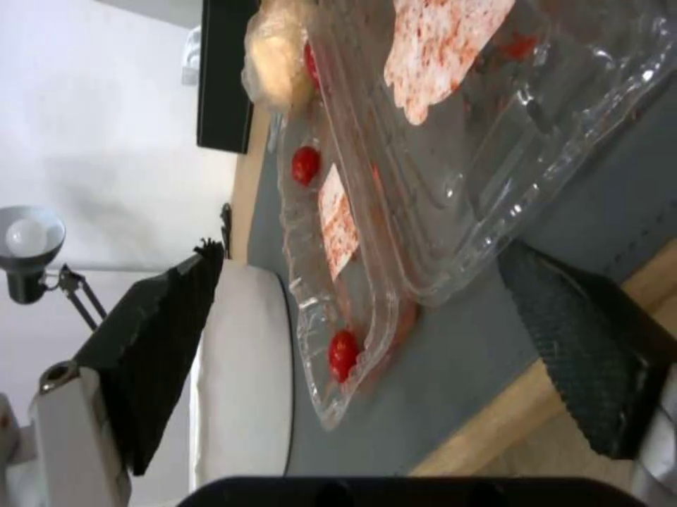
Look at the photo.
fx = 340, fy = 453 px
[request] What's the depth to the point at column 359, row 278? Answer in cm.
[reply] 21.4 centimetres.
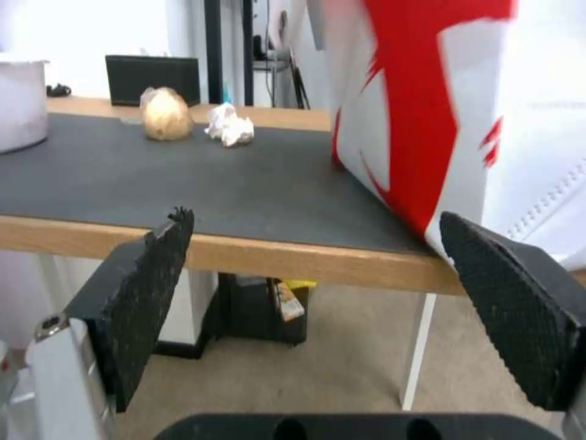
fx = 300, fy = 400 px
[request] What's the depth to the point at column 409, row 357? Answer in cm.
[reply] 105.4 centimetres.
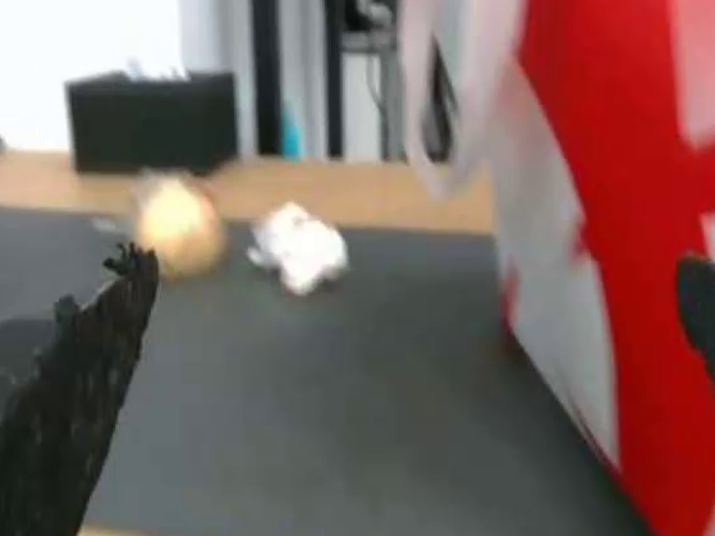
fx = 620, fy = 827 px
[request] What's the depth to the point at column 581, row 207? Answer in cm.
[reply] 26.6 centimetres.
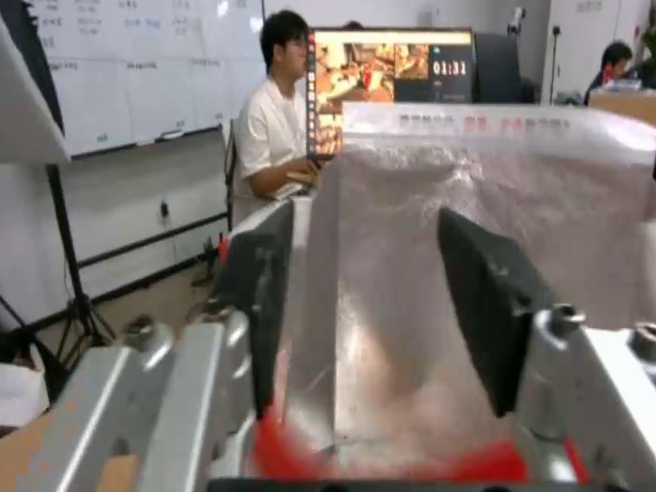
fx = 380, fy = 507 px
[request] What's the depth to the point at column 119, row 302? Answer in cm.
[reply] 265.1 centimetres.
